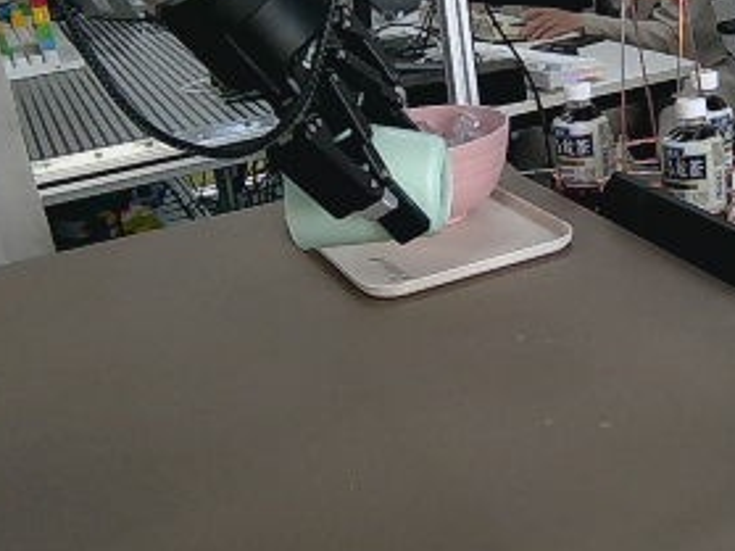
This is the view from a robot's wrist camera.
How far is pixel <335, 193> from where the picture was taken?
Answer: around 64.4 centimetres
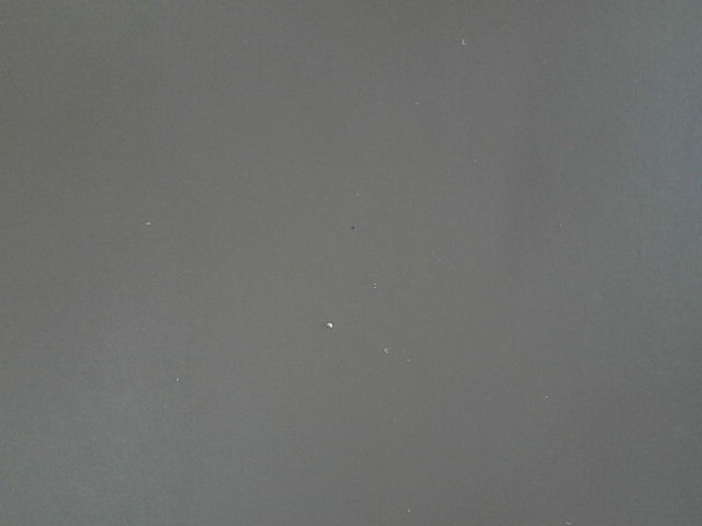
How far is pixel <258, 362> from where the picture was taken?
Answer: around 31.9 centimetres
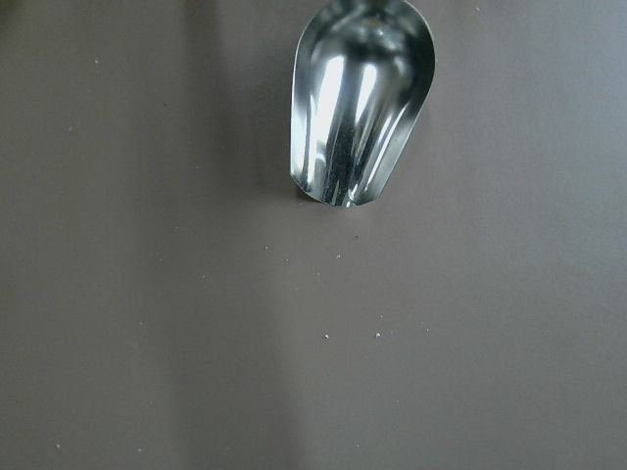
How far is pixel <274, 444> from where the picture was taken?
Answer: around 35.0 centimetres
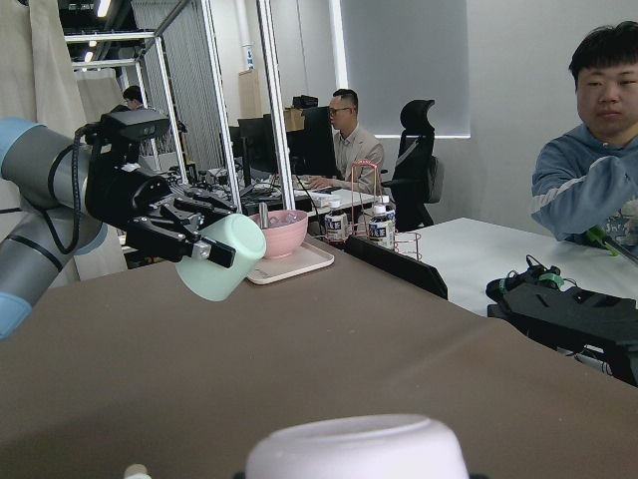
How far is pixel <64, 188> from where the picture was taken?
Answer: around 46.8 centimetres
